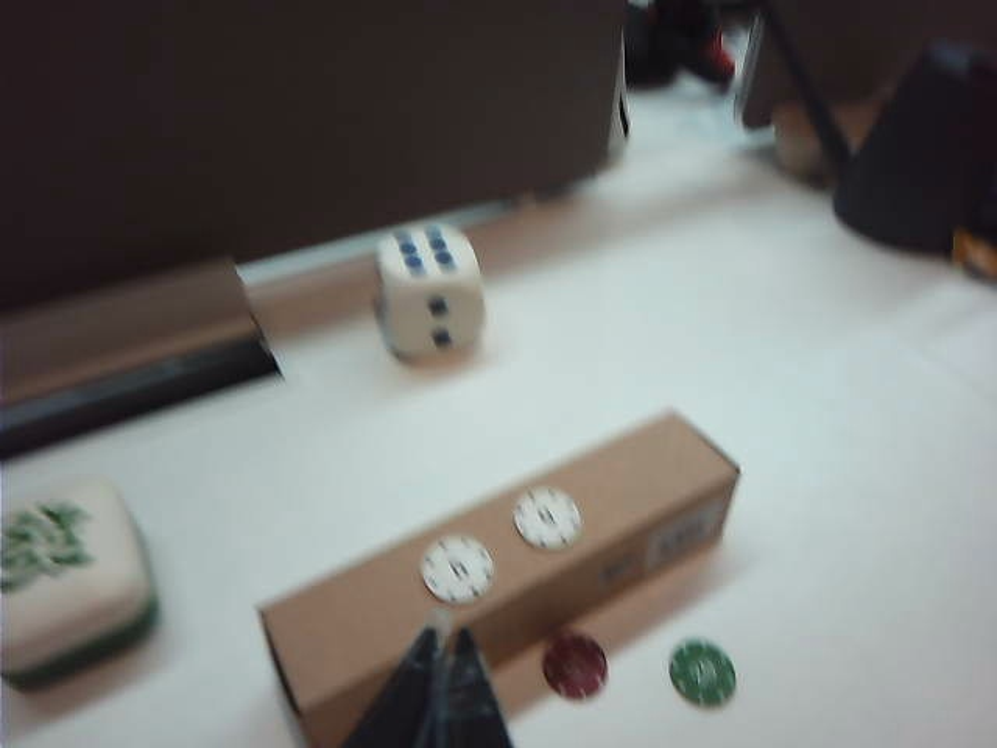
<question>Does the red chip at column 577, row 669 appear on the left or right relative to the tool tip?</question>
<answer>Right.</answer>
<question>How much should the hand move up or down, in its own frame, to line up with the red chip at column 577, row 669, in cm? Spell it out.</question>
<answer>Twenty-eight centimetres down.</answer>
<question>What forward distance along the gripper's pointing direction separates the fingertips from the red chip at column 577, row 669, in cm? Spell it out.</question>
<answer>Twenty-two centimetres.</answer>
